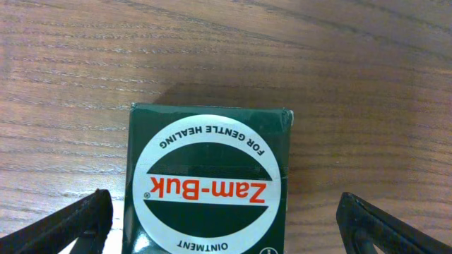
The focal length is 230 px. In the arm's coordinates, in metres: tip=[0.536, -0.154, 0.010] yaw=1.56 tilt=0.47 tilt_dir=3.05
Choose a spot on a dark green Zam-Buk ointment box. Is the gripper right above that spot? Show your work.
Dark green Zam-Buk ointment box: at (208, 166)
Spot straight below the gripper: (223, 210)
Offset right in the image ≈ -0.006 m
Offset up in the image ≈ 0.019 m
Image right, in the arm's axes = (cos(yaw), sin(yaw)) = (cos(1.56), sin(1.56)) = (0.011, 1.000)
Image up, in the arm's axes = (-sin(yaw), cos(yaw)) = (-1.000, 0.011)
Move = offset right × image right + offset up × image up = -0.006 × (0.011, 1.000) + 0.019 × (-1.000, 0.011) = (-0.019, -0.006) m
New position = tip + move = (0.536, -0.154) + (-0.019, -0.006) = (0.517, -0.160) m
Length of the move = √((-0.019)² + (-0.006)²) = 0.01992 m
Lined up (within 0.02 m)? 0.01992 < 0.02, so yes
